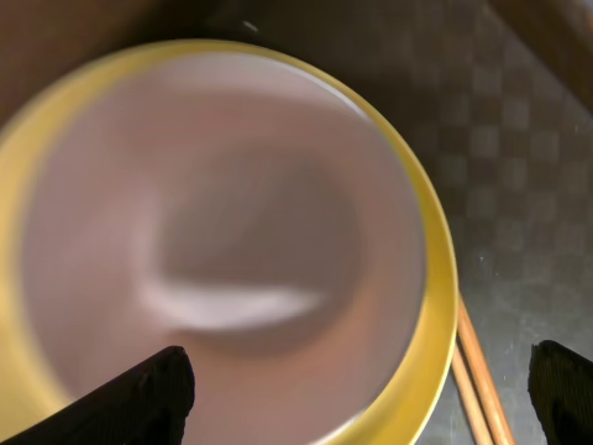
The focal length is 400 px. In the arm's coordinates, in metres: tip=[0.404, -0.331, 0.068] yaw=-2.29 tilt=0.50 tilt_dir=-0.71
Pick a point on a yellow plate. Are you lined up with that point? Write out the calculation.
Yellow plate: at (11, 393)
Going straight down, the gripper lands at: (355, 317)
Offset right in the image ~ -0.128 m
Offset up in the image ~ -0.028 m
Image right, in the arm's axes = (cos(yaw), sin(yaw)) = (cos(-2.29), sin(-2.29)) = (-0.659, -0.752)
Image up, in the arm's axes = (-sin(yaw), cos(yaw)) = (0.752, -0.659)
Move = offset right * image right + offset up * image up = -0.128 * (-0.659, -0.752) + (-0.028) * (0.752, -0.659) = (0.063, 0.115) m
Goal = tip + move = (0.404, -0.331) + (0.063, 0.115) = (0.467, -0.216) m
Length of the move = sqrt(0.063**2 + 0.115**2) = 0.131 m
Lined up (within 0.02 m)? 0.131 >= 0.02, so no
